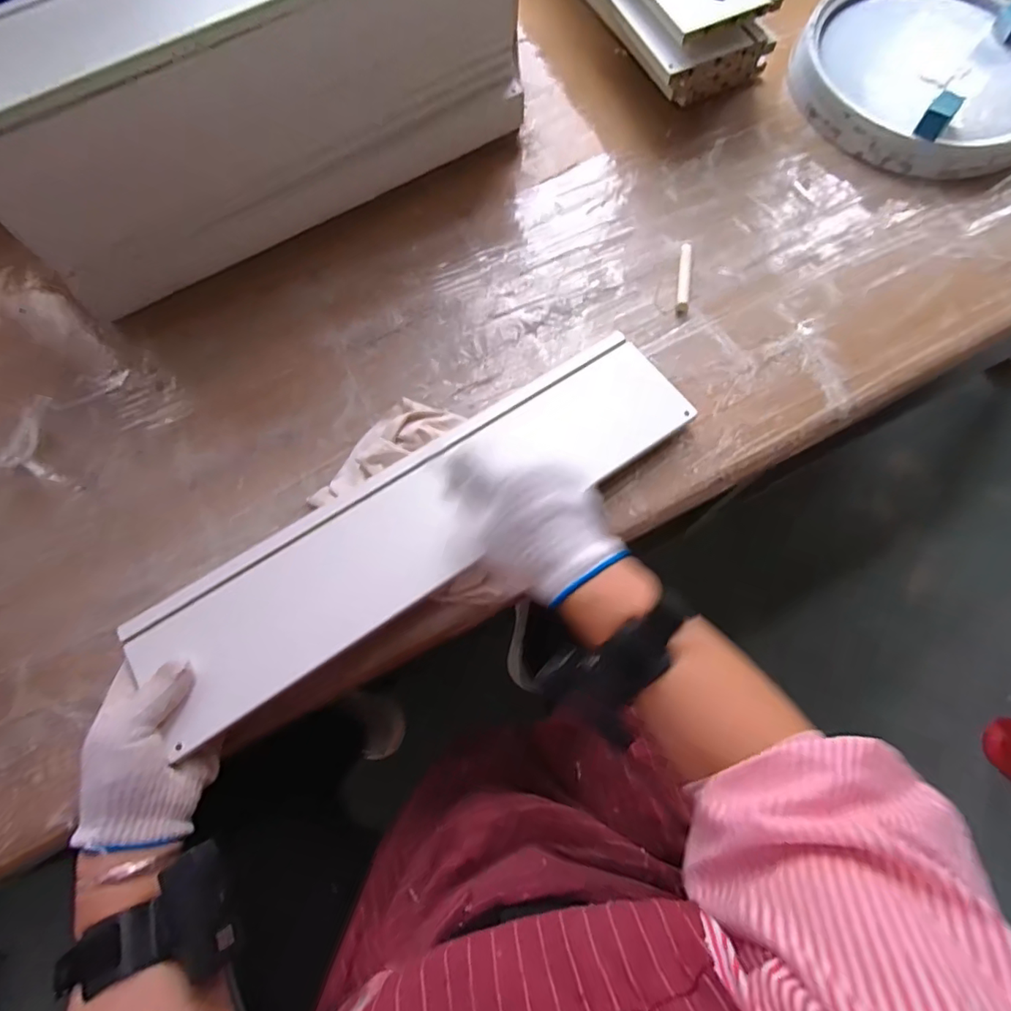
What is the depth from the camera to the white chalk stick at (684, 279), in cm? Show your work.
Opposite edges: (686, 242), (681, 316)
Actual span parallel to the image plane ≈ 7.6 cm
Apparent span = √((686 - 681)² + (316 - 242)²) = 74 px
Focal length ≈ 530 px
Distance = focal length × actual span / apparent span = 530 × 7.6 / 74 = 54.4 cm
